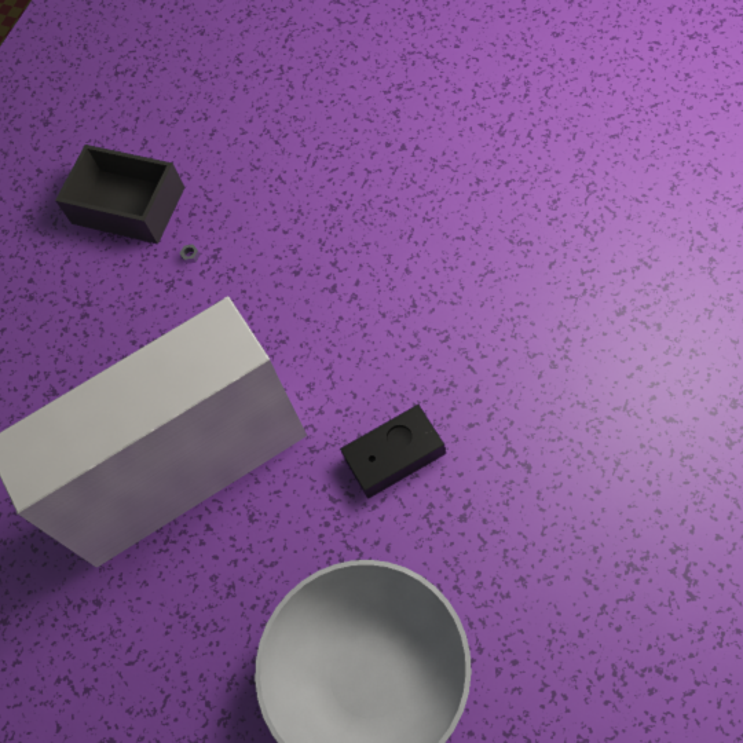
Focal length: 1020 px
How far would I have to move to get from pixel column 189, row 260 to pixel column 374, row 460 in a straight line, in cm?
About 22.7 centimeters

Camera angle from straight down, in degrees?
About 26°

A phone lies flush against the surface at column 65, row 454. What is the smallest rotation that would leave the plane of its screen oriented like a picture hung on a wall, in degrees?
About 90°

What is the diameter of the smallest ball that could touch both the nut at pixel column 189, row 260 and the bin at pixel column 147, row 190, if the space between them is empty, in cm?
About 2.4 centimeters

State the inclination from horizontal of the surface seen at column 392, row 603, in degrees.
About 43°

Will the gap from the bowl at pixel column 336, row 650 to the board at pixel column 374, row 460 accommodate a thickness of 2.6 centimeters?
Yes

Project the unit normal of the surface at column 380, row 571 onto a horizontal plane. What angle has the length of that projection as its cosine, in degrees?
About 20°

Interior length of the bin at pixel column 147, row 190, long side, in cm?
About 7.2 centimeters

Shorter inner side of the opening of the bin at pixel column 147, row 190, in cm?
About 4.8 centimeters

